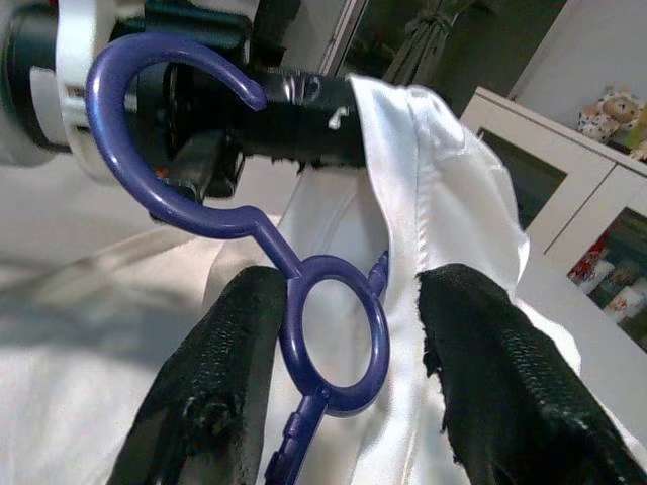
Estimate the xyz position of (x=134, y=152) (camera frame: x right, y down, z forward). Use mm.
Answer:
(-39, -18, 85)

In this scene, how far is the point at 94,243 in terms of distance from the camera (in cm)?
27.3

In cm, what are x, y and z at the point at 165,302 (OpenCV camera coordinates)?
(-9.9, 4.0, 25.6)

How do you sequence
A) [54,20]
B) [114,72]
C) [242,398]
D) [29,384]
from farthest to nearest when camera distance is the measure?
[29,384], [54,20], [114,72], [242,398]

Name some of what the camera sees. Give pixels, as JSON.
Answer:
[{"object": "hanger", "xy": [193, 217]}]

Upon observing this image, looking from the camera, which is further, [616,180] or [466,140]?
[616,180]

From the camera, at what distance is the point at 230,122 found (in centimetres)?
15.1

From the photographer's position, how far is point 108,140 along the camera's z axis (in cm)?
8.3

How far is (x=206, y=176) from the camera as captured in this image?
12.3 cm

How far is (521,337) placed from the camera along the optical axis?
68mm

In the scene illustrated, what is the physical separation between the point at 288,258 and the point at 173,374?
0.043 meters

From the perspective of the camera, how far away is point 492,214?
17.8 centimetres

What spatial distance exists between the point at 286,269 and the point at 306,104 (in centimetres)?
7.5

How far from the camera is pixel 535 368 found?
0.063m

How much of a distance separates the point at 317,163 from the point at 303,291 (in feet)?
0.275

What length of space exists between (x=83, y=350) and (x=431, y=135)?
0.630 feet

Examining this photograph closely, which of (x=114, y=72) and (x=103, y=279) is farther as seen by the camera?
(x=103, y=279)

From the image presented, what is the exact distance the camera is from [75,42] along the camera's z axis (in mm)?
124
